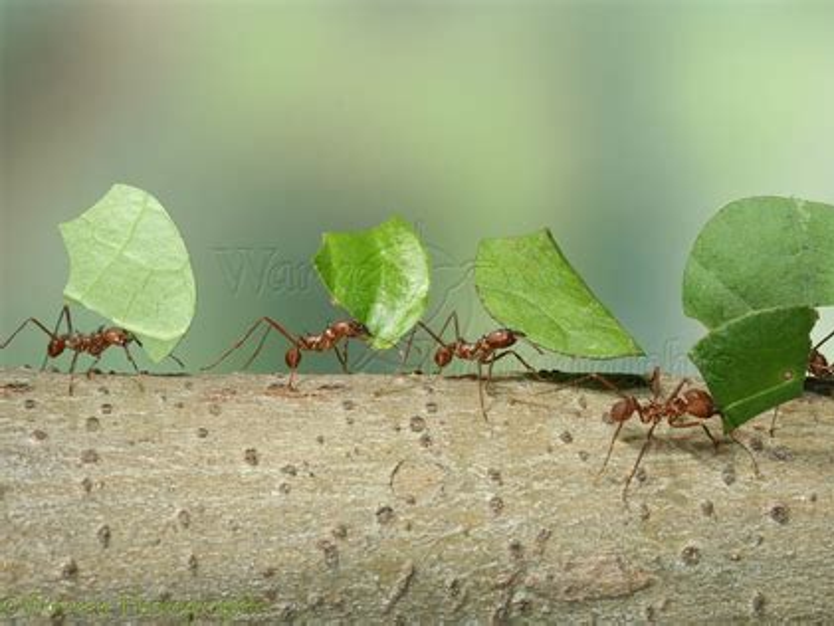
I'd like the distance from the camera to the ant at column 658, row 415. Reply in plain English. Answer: From the viewpoint of this photo, the ant at column 658, row 415 is 14.3 cm away.
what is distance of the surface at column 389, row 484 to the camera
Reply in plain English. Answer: The camera is separated from the surface at column 389, row 484 by 13.7 cm.
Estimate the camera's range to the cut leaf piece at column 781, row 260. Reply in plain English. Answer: The depth at the cut leaf piece at column 781, row 260 is 14.5 cm.
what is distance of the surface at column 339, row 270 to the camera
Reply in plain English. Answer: Looking through the camera, the surface at column 339, row 270 is about 15.2 cm away.
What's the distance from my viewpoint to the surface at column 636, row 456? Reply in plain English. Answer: From where the picture was taken, the surface at column 636, row 456 is about 14.0 cm away.
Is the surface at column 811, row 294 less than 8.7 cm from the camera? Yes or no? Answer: No.
